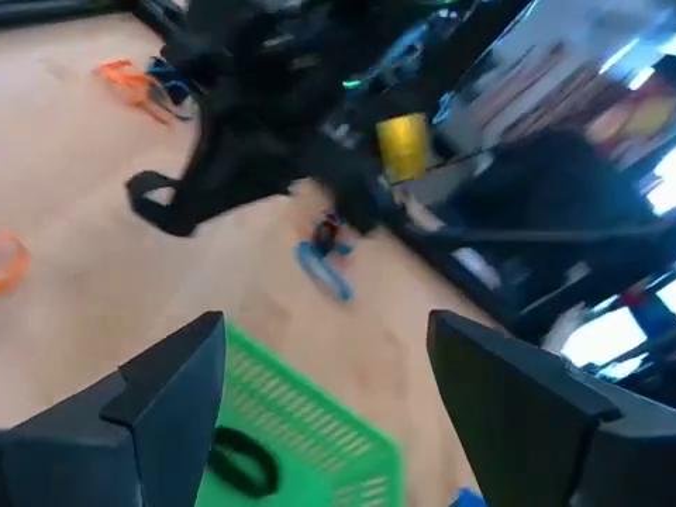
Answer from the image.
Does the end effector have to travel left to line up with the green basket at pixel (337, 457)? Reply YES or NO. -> NO
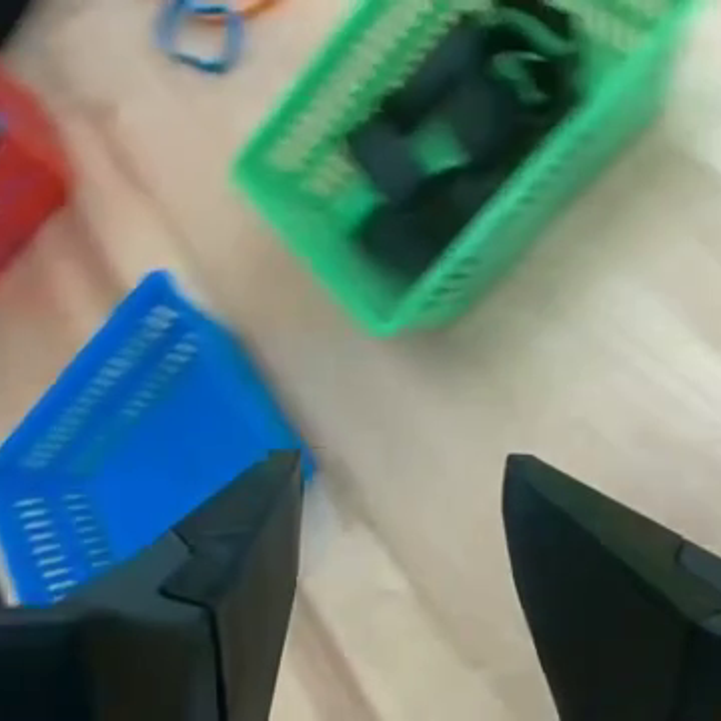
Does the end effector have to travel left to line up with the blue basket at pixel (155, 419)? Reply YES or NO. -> YES
